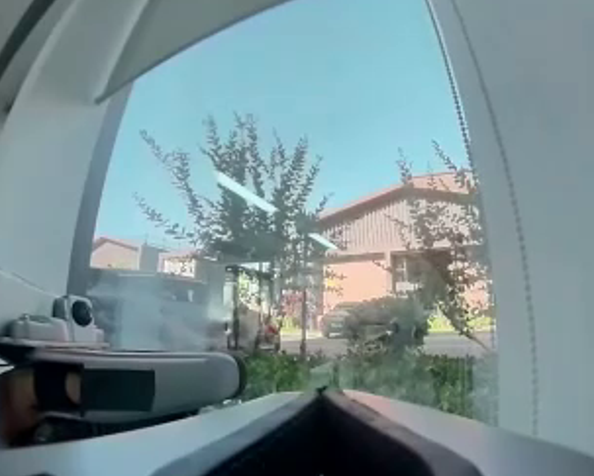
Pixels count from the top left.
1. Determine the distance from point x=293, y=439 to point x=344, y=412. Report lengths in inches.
0.7
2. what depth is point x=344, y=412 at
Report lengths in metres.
0.087
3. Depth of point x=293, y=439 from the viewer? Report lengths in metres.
0.083
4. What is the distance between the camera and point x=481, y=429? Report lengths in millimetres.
62
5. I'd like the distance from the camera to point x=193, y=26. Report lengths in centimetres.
53.3
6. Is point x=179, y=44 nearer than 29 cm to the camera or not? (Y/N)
N.
